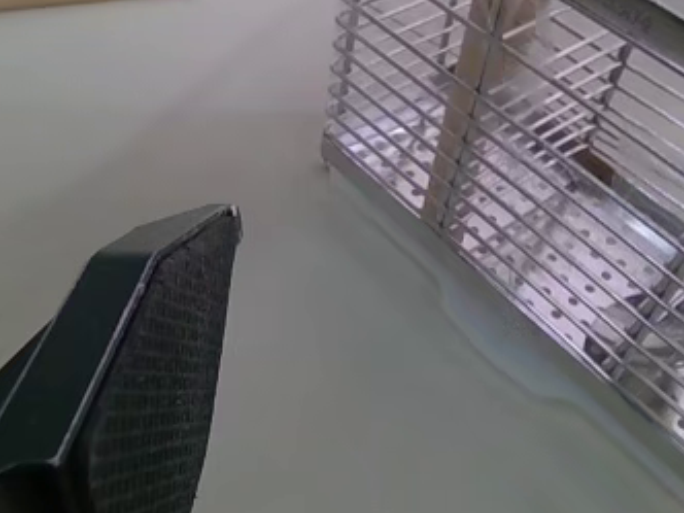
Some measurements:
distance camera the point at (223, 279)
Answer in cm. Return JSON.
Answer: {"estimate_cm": 9.8}
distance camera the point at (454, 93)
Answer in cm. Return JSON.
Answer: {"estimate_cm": 24.9}
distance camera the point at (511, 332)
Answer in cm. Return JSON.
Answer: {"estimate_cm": 27.8}
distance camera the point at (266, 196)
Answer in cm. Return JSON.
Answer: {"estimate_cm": 31.4}
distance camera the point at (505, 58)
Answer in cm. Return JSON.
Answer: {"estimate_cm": 23.2}
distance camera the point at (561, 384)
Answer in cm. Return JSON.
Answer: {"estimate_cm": 26.7}
